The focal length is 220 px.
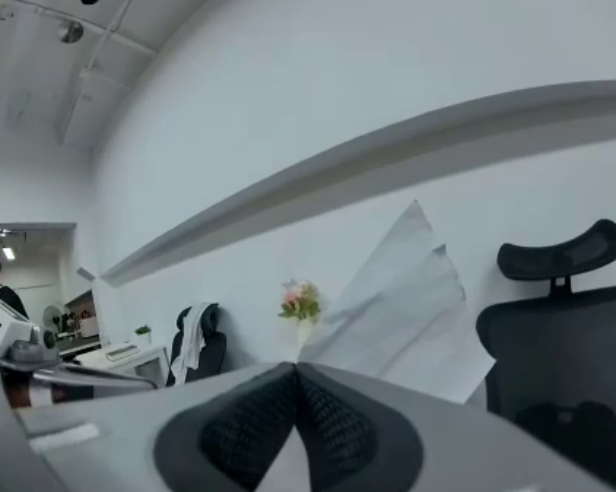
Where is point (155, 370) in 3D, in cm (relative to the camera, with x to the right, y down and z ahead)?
(-134.6, 110.0, 153.5)

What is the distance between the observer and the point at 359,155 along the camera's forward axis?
79.0 cm

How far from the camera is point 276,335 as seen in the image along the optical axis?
1.003 m

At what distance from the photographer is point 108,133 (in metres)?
1.825

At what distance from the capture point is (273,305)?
3.298 feet

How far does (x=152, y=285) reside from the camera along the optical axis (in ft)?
5.067

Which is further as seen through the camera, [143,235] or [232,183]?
[143,235]

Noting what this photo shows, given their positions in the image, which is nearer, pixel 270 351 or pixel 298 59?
pixel 298 59

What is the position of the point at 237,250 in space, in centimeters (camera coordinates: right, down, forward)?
(-36.6, 2.1, 110.2)

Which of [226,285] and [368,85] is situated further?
[226,285]

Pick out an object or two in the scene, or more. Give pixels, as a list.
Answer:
- sheet [406,300]

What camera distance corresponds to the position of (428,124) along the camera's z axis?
0.632 meters

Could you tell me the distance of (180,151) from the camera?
1081 millimetres

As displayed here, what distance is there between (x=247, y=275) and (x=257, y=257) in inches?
4.47

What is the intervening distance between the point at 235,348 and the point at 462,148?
1.402 m

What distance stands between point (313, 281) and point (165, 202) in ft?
3.182

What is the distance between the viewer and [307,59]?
0.739m

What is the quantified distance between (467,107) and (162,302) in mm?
2064
